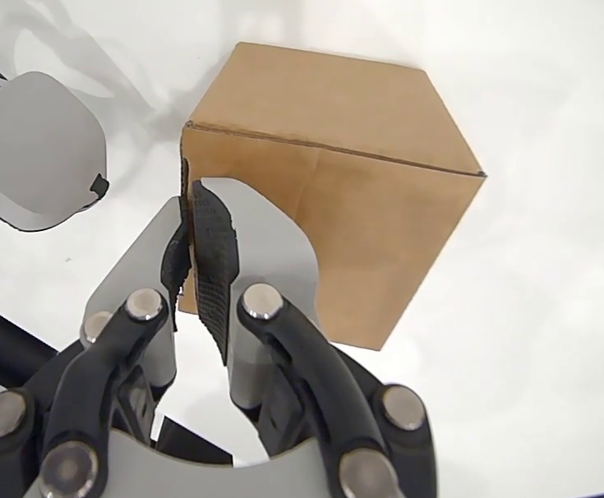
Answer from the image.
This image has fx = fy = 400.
Given the point at <396, 28> and the carton at <375, 214>, return the one closer to the camera.
=> The carton at <375, 214>.
How do the point at <481, 55> and the point at <229, 241> compare, which is closer to the camera?
=> The point at <229, 241>.
How long would a straight line from the carton at <375, 214> to the point at <481, 55> be? No need to be exact.
=> Roughly 9 cm.
i need the depth for the point at <269, 29>
No need to be exact.
=> Roughly 16 cm.
